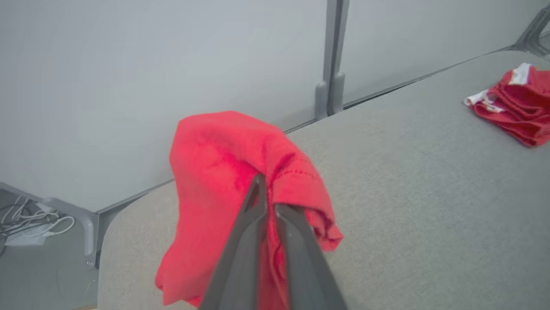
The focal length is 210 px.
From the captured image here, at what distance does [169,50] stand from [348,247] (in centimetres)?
49.8

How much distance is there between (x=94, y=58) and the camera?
0.399 m

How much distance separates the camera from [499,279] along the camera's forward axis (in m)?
0.251

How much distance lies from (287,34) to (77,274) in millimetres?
1098

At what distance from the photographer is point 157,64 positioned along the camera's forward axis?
45.5cm

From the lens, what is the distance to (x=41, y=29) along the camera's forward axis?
0.331 m

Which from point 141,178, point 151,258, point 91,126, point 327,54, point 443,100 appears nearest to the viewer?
point 151,258

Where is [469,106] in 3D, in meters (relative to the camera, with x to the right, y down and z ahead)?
(0.382, -0.089, 0.402)

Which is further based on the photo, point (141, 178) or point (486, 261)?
point (141, 178)

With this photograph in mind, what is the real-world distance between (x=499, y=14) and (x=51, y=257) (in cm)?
203.1

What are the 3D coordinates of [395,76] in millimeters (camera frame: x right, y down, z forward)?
(475, -292, 820)

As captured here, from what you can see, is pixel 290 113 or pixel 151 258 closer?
pixel 151 258

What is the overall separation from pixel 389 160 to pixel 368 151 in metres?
0.036

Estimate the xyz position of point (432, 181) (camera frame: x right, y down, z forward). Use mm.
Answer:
(250, 47, 330)

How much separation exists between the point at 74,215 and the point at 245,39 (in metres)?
0.823

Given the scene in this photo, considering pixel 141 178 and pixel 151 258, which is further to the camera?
pixel 141 178

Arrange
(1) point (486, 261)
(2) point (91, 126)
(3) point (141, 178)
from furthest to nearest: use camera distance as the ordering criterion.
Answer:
(3) point (141, 178) > (2) point (91, 126) > (1) point (486, 261)

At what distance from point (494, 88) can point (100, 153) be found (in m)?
0.914

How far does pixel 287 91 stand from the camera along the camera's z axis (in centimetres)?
65.5

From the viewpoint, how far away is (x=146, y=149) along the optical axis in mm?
615

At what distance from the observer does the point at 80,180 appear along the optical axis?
605 millimetres

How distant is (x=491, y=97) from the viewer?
0.383m

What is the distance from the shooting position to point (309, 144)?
424 mm
